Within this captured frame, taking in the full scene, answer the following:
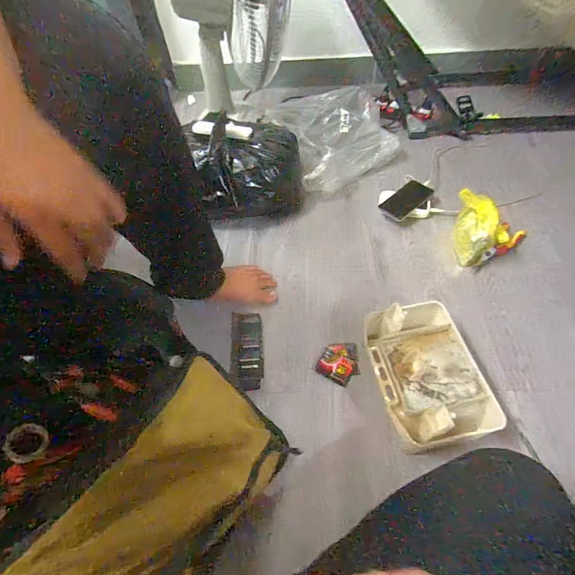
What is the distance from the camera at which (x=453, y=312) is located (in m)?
0.743

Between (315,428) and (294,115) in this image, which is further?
(294,115)

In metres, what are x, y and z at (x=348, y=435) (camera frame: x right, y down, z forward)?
(0.110, 0.266, 0.615)

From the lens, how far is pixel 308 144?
3.446 feet

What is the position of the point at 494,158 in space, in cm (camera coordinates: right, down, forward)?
(62.3, -38.9, 103.4)

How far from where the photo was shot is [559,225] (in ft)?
2.536

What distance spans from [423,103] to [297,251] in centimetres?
77.0

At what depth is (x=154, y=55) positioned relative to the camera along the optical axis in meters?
1.321

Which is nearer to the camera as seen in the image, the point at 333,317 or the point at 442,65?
the point at 333,317

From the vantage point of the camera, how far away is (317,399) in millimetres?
654

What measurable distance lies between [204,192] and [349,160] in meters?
0.451

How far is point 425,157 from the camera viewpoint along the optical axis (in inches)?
43.85

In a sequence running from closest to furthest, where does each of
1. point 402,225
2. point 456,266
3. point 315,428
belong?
1. point 315,428
2. point 456,266
3. point 402,225

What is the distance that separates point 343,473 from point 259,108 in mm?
1095

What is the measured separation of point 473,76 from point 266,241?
90.8 cm

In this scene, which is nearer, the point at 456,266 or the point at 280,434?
the point at 280,434

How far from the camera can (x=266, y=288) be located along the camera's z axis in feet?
2.568

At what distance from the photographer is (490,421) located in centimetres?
57.4

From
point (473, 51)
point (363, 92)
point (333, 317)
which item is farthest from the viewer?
point (473, 51)

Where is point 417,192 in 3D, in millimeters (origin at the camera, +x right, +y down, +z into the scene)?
(357, -259, 940)

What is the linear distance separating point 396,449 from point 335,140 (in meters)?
0.843

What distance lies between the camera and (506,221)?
3.096ft

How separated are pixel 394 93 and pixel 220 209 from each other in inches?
32.20
